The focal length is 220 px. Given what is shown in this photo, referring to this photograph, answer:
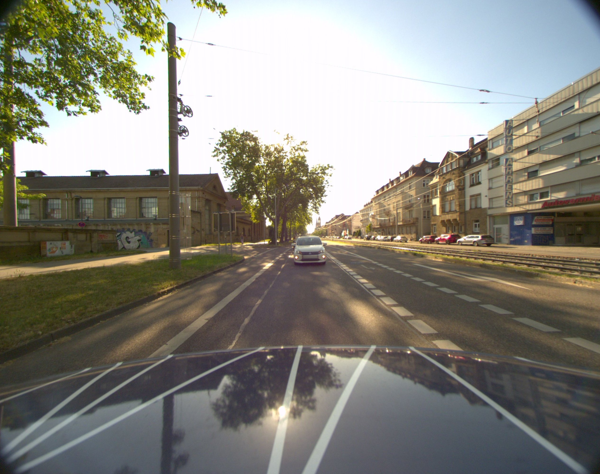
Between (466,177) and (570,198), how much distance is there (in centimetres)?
1491

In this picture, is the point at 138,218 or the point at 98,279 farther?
the point at 138,218

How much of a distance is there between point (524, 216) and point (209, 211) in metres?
41.8

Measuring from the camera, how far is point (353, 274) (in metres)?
8.83

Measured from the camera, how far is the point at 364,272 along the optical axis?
924 cm

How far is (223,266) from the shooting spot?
10.5 metres

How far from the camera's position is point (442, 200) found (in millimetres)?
39636

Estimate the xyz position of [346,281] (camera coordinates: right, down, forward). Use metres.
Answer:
(1.65, 1.56, 7.55)

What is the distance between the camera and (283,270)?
10.3 metres

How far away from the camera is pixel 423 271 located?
890 cm

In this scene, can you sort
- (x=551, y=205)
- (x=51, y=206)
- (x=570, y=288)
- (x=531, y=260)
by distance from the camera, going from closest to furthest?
(x=570, y=288) → (x=531, y=260) → (x=551, y=205) → (x=51, y=206)

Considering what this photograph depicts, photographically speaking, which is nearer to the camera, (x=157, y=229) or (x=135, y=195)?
(x=157, y=229)

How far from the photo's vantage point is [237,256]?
15.8 meters

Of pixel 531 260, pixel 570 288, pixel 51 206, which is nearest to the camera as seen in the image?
pixel 570 288

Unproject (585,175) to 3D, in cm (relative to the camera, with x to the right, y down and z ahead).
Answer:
(2671, -572, 2011)

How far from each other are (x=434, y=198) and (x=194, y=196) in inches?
1735

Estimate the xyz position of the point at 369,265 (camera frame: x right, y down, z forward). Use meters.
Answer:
(3.56, 1.47, 10.99)

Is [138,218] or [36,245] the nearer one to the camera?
[36,245]

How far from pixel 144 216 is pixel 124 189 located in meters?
4.17

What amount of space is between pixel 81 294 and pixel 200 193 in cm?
2631

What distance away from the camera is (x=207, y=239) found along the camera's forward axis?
1236 inches

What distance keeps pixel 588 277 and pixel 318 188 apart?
106 ft

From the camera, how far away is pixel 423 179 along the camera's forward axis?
5094 centimetres
